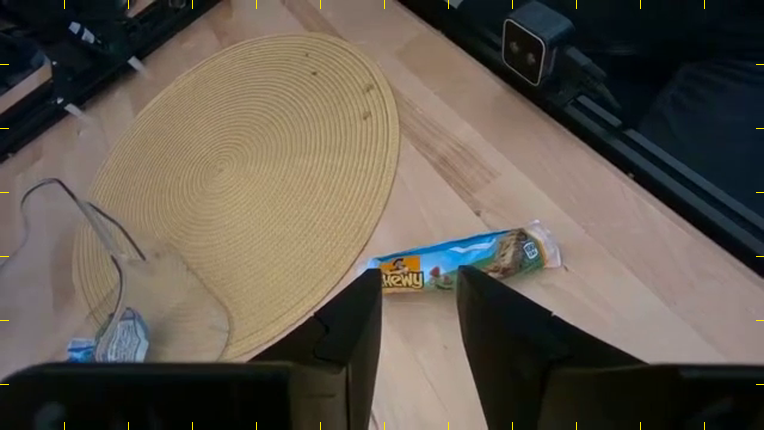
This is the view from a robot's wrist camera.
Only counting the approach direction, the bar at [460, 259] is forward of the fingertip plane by 0.136 m.
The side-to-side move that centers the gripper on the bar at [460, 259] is 0.039 m right.
